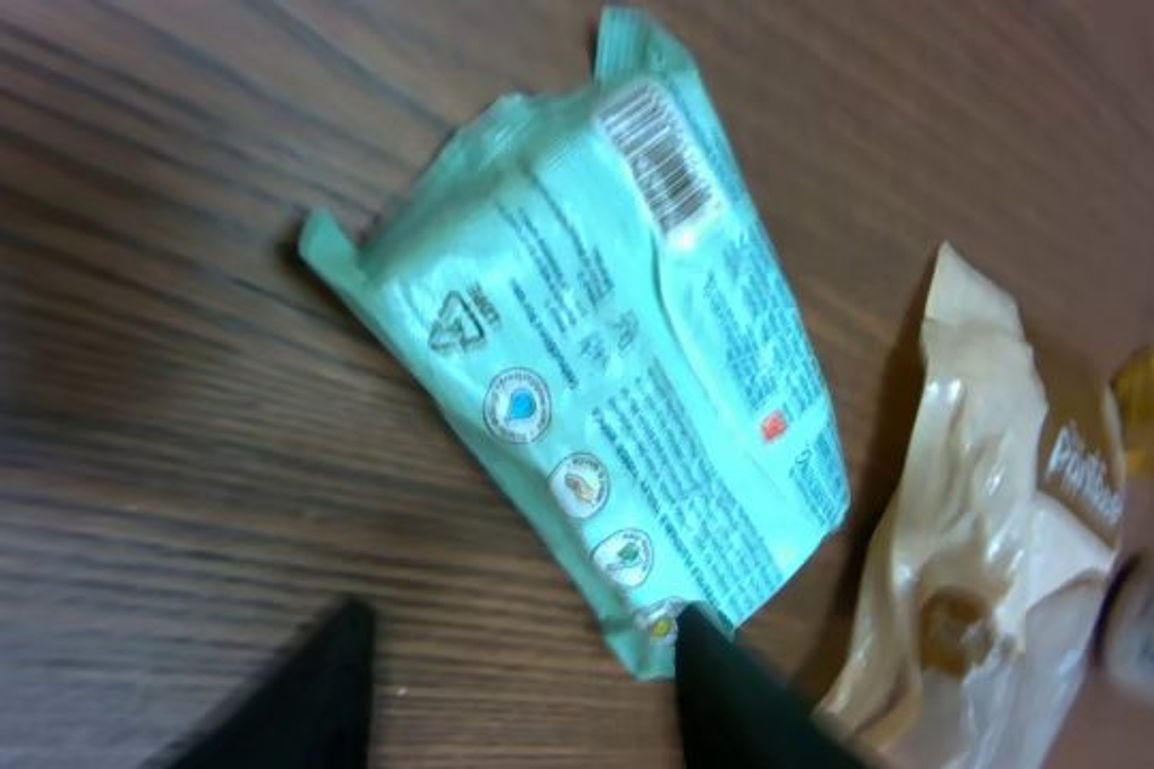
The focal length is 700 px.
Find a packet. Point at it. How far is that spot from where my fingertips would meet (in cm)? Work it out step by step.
Where the fingertips would meet: pixel (539, 636), depth ≈ 9.5 cm
Packet: pixel (569, 287), depth ≈ 11.5 cm
Forward = object depth - fingertip depth = 11.5 - 9.5 = 2.0 cm
Right of the fingertips ≈ 0.5 cm
Down from the fingertips ≈ -5.1 cm
Total distance = √(forward² + right² + down²) = √(2.0² + 0.5² + (-5.1)²) = 5.5 cm
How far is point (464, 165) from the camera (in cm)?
12.2
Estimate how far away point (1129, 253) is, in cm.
27.2
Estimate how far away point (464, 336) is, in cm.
11.1
